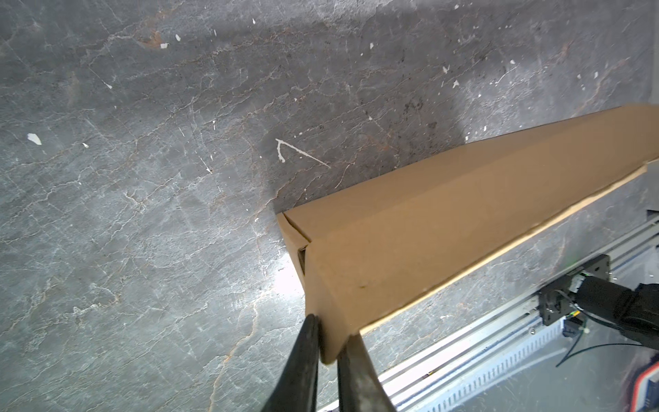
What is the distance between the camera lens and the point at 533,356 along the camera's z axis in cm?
44.8

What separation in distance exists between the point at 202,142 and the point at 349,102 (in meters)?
0.167

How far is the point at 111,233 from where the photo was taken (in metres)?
0.220

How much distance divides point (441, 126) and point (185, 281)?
362mm

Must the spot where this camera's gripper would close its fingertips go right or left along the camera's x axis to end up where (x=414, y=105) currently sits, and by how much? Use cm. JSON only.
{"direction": "right", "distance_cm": 11.3}

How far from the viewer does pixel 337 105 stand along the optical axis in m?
0.271

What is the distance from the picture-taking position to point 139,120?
216 mm

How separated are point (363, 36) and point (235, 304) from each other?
0.325m

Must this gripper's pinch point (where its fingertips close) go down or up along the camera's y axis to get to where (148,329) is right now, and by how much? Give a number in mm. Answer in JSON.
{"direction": "down", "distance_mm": 79}

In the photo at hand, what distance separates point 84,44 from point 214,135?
119mm

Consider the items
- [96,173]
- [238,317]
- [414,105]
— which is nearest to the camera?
[96,173]

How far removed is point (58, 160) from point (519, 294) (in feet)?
2.131

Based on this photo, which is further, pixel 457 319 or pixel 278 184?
pixel 457 319

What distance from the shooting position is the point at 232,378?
0.894 ft

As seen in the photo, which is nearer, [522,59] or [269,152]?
[269,152]

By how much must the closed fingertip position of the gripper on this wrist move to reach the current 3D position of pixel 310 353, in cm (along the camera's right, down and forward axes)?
(-0.5, -0.4, -2.1)

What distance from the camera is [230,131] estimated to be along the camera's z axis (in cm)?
24.0

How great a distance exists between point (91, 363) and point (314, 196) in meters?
0.270

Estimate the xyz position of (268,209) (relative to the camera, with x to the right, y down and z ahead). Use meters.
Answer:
(-0.068, 0.015, 0.261)

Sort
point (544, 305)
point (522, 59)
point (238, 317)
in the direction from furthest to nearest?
1. point (544, 305)
2. point (522, 59)
3. point (238, 317)

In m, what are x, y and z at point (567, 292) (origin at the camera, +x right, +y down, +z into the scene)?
(0.458, 0.174, 0.443)

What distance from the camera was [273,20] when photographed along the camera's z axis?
239 millimetres

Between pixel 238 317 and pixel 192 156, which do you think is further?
pixel 238 317

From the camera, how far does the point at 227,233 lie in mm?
251

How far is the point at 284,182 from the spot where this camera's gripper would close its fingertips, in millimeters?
188

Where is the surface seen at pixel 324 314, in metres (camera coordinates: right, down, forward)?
(-0.002, 0.044, 0.091)

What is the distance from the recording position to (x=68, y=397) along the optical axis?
22.5 cm
